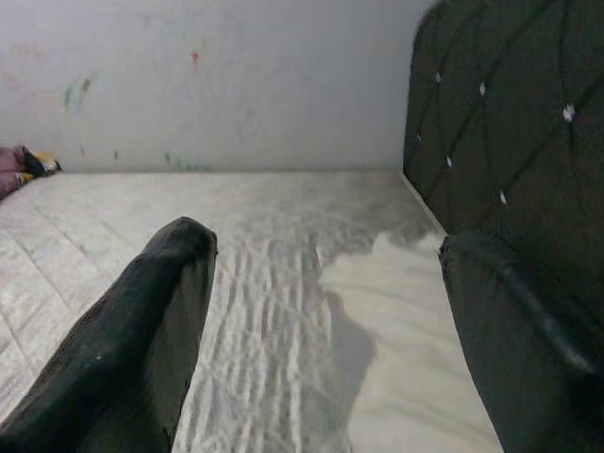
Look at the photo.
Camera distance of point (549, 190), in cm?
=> 61.5 cm, roughly.
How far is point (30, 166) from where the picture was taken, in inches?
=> It's about 55.2 in away.
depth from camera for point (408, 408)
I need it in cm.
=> 40.8 cm or so.
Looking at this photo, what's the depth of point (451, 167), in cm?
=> Somewhere near 97.9 cm.
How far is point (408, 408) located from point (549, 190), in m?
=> That's roughly 0.415 m.
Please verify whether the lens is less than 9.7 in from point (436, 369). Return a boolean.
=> false
